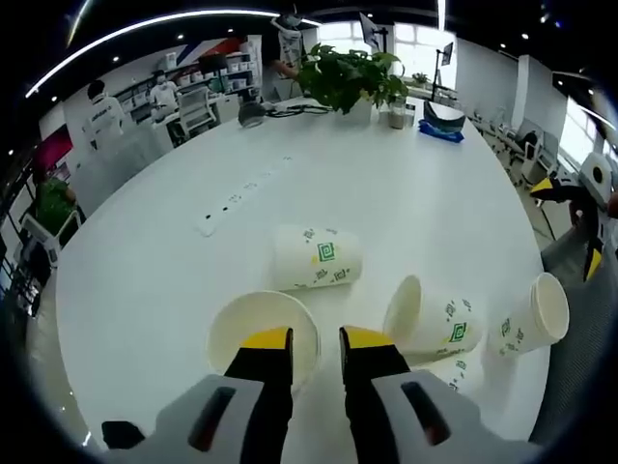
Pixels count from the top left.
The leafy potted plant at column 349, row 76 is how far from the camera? 17.8 inches.
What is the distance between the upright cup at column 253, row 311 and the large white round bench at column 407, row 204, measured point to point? 11.5 inches.
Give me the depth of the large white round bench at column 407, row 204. 12.3 inches.
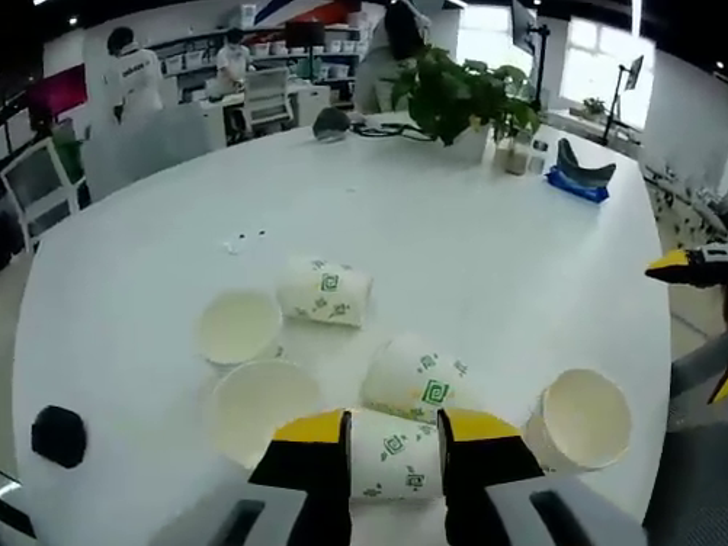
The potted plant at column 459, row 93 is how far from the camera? 22.2 inches.
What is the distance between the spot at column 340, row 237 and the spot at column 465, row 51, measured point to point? 235.9 inches.
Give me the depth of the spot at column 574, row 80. 138.3 inches.
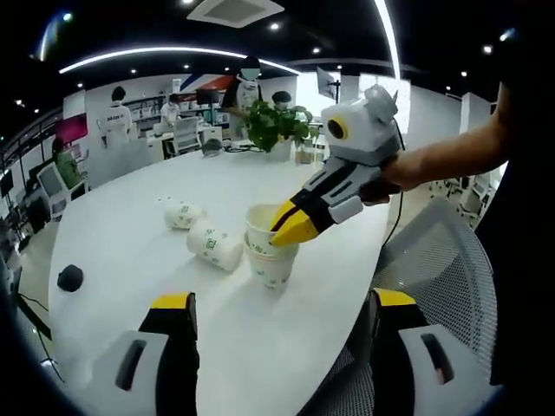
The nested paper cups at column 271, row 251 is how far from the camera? 8.0 inches.
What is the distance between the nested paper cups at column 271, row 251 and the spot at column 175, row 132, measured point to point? 117.6 inches.
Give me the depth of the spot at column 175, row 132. 92.9 inches.
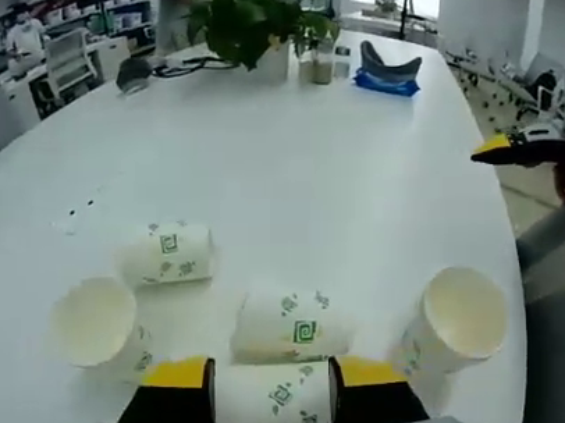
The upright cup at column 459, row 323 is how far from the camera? 6.2 inches.
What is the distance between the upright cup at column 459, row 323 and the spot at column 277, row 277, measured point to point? 7.1 inches.
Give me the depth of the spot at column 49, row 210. 14.1 inches.
